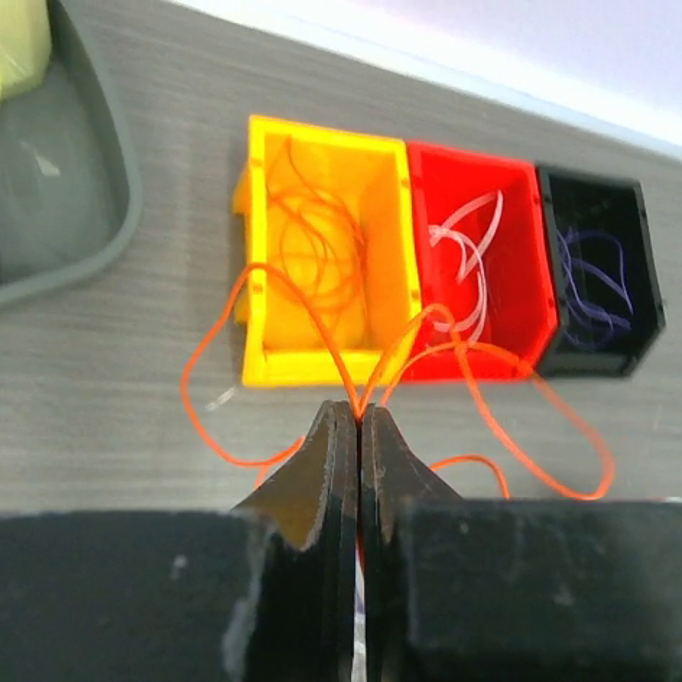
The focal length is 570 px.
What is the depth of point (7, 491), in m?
0.355
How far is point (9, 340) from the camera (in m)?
0.373
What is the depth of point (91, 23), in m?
0.439
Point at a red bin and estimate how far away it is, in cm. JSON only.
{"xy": [478, 231], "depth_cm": 52.8}
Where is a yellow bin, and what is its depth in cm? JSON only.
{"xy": [321, 198], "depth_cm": 47.4}
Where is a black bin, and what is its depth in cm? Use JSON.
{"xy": [610, 307], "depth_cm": 53.7}
